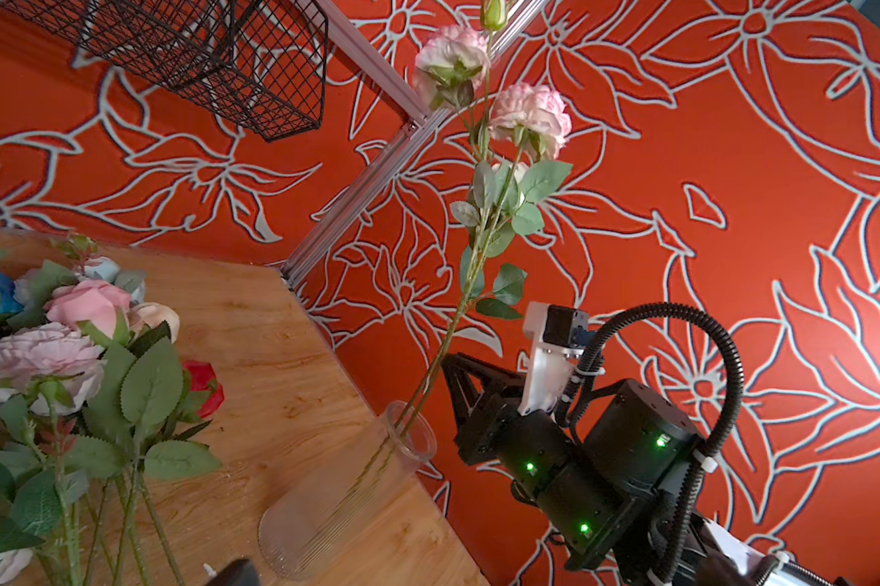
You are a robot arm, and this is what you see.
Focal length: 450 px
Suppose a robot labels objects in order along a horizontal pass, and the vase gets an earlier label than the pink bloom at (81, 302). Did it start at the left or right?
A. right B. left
A.

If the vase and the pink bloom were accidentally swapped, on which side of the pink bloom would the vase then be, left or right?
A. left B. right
A.

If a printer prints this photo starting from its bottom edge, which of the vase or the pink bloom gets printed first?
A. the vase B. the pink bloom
A.

